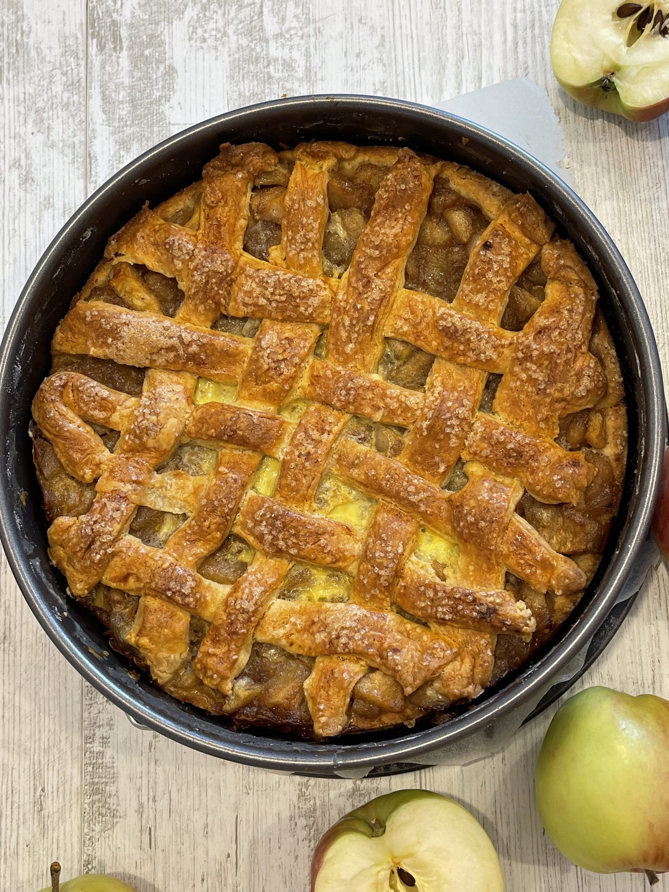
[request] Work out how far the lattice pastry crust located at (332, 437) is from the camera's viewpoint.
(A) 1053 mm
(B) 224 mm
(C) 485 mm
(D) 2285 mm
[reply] C
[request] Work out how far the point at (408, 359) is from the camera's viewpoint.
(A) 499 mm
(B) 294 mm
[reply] A
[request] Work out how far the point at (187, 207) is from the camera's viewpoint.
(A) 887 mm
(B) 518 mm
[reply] B
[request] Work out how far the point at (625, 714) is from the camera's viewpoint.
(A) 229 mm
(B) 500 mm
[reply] B
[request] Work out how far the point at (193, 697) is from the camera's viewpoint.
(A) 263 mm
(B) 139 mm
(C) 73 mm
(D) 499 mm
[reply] D
